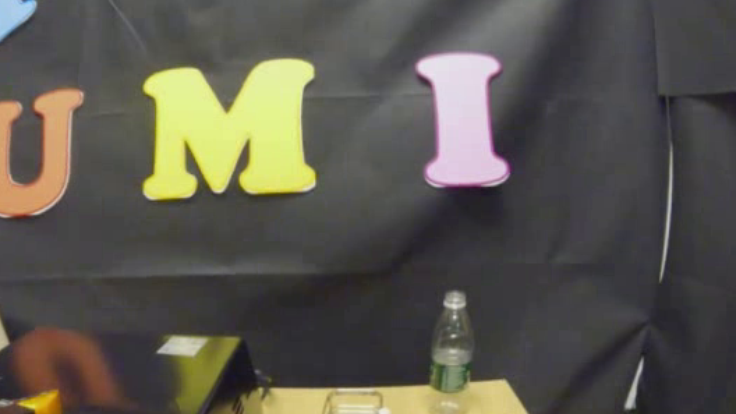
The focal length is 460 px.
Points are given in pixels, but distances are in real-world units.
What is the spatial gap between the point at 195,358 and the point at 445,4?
0.857 metres

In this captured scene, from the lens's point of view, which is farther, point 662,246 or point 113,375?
point 662,246

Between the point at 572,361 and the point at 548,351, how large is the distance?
0.230ft

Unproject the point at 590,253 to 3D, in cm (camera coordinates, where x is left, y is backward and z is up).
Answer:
(-46.8, -85.2, -9.8)

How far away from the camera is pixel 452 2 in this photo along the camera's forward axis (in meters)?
0.838

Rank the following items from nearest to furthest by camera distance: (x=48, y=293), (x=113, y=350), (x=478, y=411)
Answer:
(x=113, y=350) < (x=478, y=411) < (x=48, y=293)

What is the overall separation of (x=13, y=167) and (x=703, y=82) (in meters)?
1.456

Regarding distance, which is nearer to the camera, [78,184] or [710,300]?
[710,300]

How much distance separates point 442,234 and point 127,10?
2.866ft

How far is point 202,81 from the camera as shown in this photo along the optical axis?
82.6 cm

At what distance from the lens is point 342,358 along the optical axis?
0.867 meters

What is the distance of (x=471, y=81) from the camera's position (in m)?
0.847

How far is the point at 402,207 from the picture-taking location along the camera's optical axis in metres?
0.860

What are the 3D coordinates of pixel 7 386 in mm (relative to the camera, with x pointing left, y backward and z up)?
(403, -328, -205)

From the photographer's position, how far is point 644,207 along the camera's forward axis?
82.9 centimetres

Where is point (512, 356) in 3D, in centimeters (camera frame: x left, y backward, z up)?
(-31.1, -86.8, -35.5)

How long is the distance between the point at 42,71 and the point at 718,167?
1.409 metres

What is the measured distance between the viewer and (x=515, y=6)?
2.724 ft

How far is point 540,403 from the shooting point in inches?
34.27

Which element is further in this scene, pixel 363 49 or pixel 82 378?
pixel 363 49

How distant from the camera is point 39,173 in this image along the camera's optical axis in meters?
0.770

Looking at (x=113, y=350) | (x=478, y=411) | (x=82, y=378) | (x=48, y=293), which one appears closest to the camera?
(x=82, y=378)

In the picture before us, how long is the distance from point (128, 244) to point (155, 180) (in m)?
0.159
